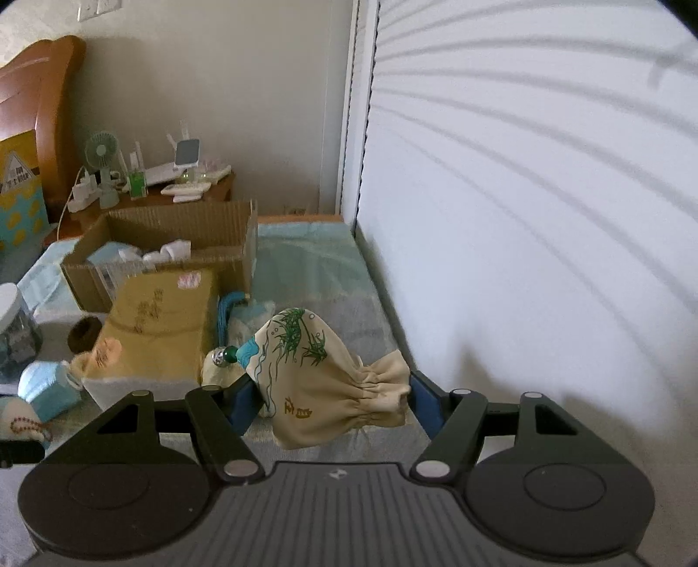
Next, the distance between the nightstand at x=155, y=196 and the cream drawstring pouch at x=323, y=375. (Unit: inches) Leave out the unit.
33.0
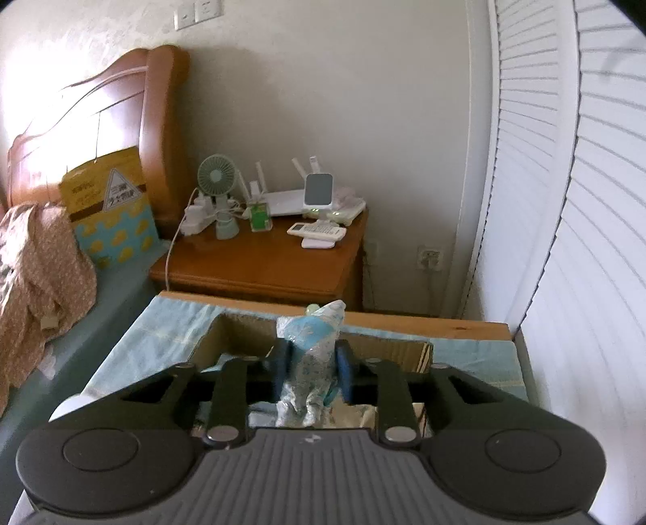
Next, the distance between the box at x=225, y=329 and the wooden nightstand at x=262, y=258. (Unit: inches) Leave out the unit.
13.3
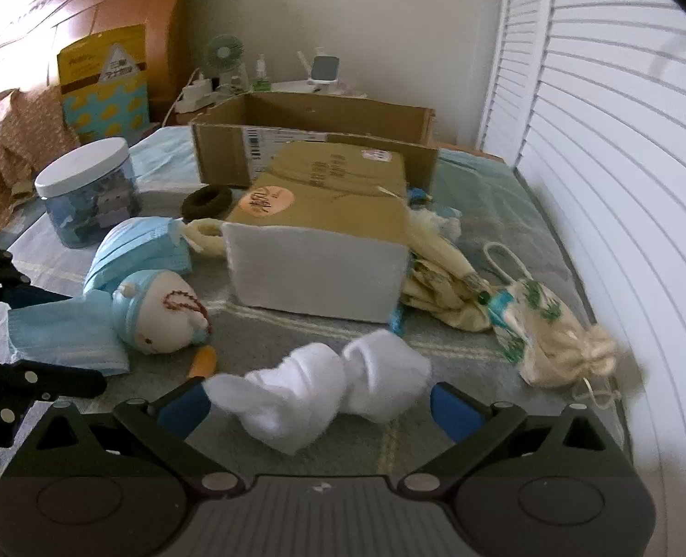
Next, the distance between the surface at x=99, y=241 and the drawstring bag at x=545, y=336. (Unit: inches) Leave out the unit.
13.7
